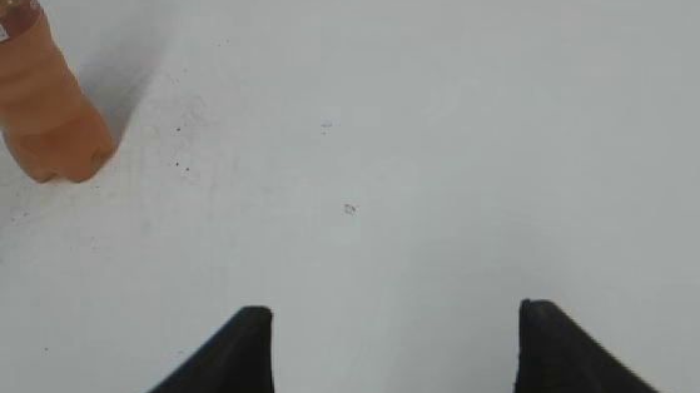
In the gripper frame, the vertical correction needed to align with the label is 1.7 inches up.
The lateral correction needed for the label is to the left.
